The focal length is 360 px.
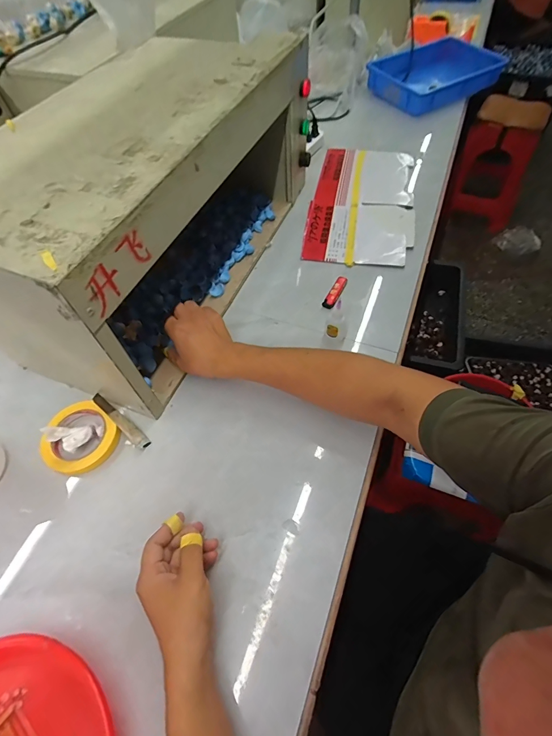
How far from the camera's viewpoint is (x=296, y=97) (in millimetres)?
648

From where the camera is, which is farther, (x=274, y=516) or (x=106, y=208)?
(x=274, y=516)

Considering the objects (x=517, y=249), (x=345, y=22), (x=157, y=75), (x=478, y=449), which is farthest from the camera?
(x=517, y=249)

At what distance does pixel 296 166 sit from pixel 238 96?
280 mm

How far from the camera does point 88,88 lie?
54.8cm

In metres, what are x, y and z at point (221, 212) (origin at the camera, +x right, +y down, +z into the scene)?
(-0.117, -0.335, 0.770)

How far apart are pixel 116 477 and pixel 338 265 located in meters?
0.532

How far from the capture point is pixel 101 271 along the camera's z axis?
0.360 meters

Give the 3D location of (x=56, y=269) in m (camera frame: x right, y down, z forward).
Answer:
(-0.201, -0.090, 0.328)

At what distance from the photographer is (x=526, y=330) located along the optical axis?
1.430 metres

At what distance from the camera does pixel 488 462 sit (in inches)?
12.15

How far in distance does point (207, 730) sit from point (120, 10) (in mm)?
679

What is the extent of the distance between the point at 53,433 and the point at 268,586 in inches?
14.58

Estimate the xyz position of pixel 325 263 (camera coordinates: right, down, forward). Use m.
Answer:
(0.096, -0.204, 0.702)

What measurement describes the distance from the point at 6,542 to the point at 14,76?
0.736m

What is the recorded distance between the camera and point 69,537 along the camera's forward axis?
46.0 cm

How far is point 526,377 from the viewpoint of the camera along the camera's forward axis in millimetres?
1259

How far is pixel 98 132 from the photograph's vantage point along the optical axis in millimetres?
473

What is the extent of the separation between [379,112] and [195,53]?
67.9 centimetres

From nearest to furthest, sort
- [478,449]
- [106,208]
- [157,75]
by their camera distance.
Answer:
[478,449] → [106,208] → [157,75]

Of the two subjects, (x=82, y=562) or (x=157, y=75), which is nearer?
(x=82, y=562)

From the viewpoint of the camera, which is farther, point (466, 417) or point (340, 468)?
point (340, 468)

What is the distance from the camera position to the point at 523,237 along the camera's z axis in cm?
163.5
